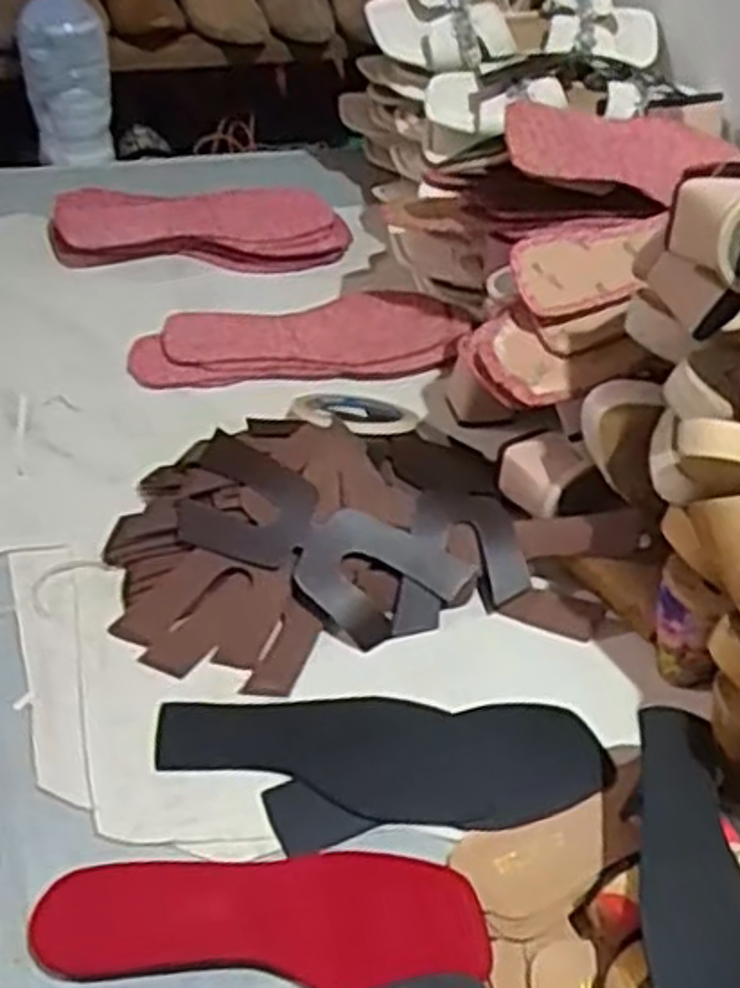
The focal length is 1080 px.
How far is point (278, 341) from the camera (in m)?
0.911
